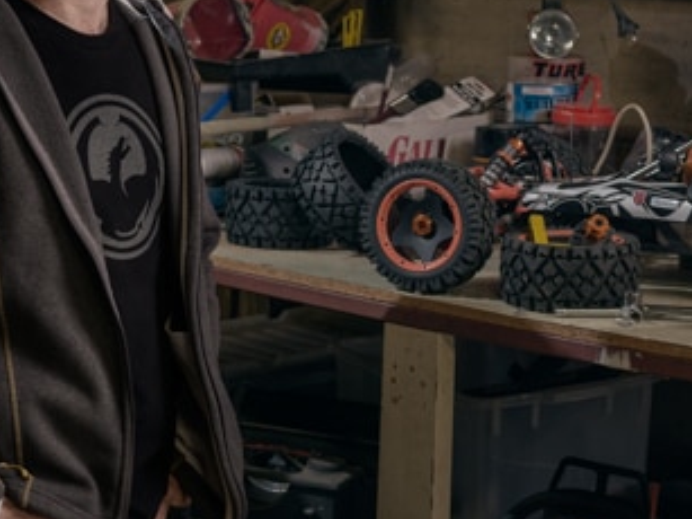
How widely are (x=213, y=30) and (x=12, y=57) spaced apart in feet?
6.84

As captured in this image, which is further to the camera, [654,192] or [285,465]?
[285,465]

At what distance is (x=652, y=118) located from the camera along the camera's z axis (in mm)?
4080

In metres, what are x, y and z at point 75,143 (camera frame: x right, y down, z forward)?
(-0.31, -0.13, 2.17)

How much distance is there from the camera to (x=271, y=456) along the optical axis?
3.53 metres

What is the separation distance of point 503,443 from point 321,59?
89cm

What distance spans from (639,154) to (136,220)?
4.56 ft

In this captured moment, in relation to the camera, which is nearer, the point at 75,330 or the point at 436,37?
the point at 75,330

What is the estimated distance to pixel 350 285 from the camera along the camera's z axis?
290 centimetres

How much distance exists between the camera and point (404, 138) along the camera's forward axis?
11.9 feet

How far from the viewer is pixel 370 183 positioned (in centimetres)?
324

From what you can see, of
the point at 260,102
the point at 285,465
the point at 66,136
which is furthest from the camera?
the point at 260,102

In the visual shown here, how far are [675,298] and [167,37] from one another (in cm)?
93

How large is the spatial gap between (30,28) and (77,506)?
1.80 ft

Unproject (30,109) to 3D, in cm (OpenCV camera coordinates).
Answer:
(-35, -17, 210)

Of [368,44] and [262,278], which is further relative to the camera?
[368,44]

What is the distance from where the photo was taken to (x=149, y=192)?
7.35 ft

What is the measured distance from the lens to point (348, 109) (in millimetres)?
3872

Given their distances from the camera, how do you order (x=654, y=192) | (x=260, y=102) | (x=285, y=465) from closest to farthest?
(x=654, y=192)
(x=285, y=465)
(x=260, y=102)

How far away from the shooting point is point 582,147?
3494 mm

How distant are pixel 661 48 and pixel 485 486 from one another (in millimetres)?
1123

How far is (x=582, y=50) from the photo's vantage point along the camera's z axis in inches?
163

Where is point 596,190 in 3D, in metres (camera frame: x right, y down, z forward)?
(0.39, -0.11, 2.90)
